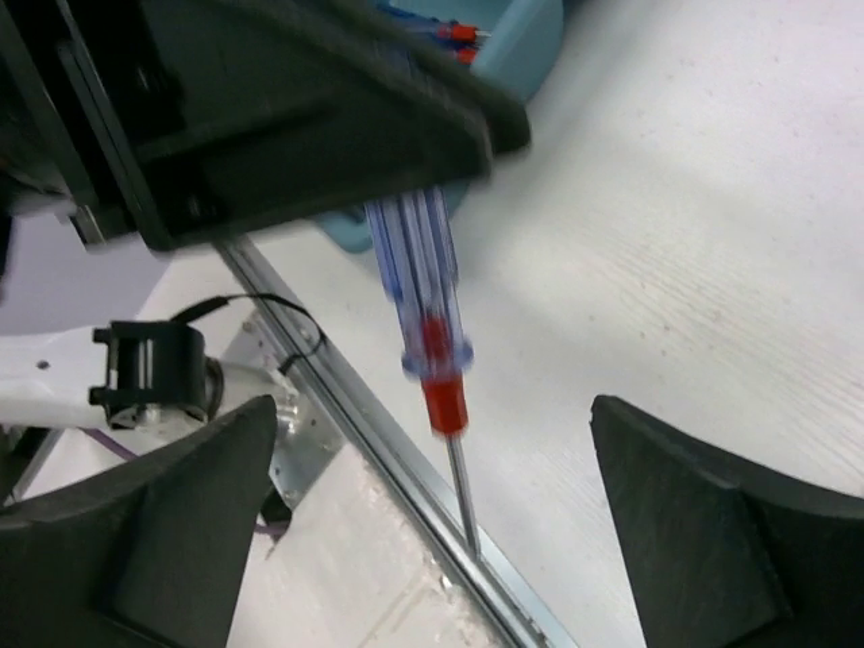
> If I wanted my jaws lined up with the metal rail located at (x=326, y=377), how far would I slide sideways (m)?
left by 0.100
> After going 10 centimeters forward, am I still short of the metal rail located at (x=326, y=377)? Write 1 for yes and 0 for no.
1
